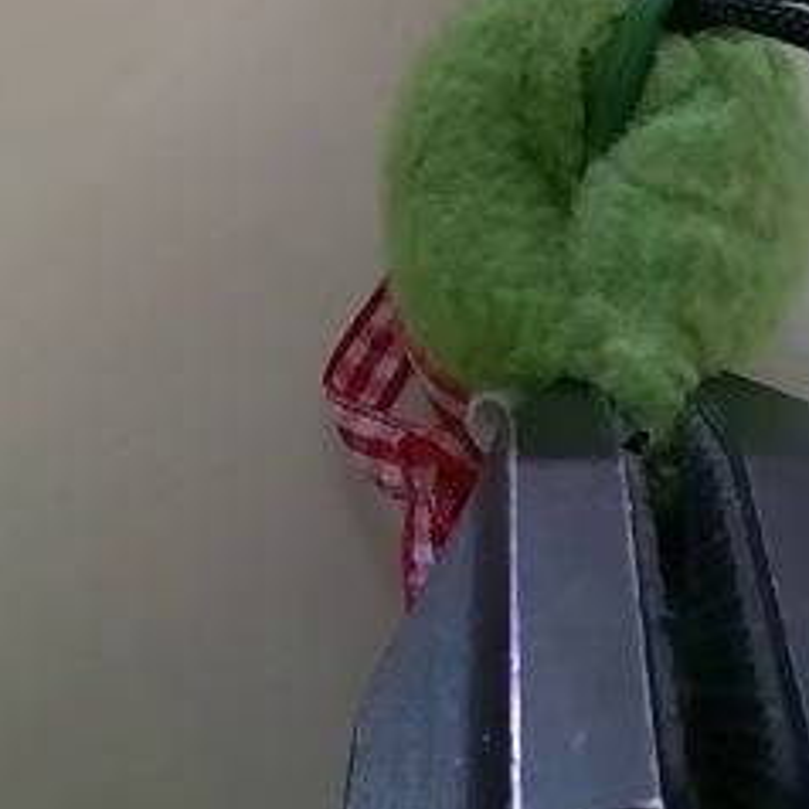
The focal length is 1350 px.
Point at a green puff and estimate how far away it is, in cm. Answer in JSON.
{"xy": [640, 270], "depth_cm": 9.2}
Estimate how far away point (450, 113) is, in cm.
10.0
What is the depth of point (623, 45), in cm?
9.8
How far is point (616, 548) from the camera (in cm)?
7.2
